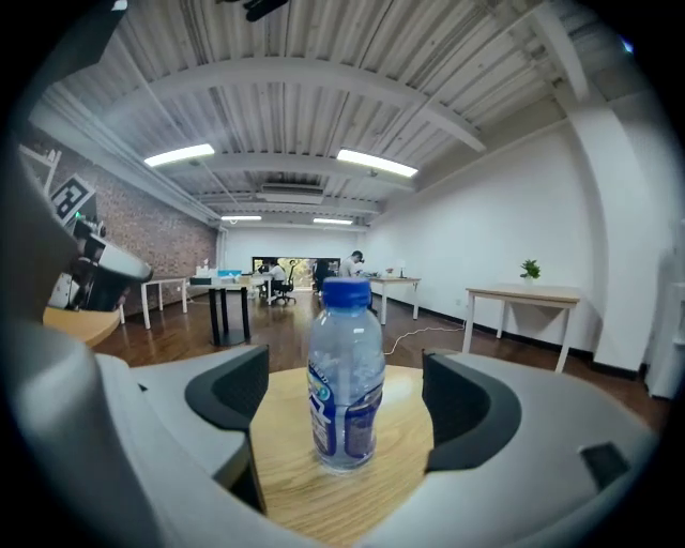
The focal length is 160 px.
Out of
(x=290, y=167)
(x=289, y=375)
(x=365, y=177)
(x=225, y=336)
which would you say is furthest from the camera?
(x=365, y=177)

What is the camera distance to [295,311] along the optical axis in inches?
124.57

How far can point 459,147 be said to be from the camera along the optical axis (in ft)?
6.239

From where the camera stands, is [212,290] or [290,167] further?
[290,167]

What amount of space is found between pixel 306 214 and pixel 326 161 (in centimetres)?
249.2

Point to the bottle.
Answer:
(346, 375)

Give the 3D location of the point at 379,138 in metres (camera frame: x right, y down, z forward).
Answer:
(0.545, -2.045, 2.061)

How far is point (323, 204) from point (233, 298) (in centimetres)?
366.1

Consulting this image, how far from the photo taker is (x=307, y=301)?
420.5cm

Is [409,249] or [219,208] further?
[219,208]

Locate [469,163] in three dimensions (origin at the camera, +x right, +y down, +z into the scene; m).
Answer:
(1.905, -1.637, 1.818)

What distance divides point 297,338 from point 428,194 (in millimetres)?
3454

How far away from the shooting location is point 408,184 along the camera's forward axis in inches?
119.68

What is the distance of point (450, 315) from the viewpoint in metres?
2.484

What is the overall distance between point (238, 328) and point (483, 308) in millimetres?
3614

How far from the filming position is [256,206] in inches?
167.23

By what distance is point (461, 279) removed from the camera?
2.276m

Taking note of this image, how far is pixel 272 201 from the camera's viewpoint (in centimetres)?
378.7
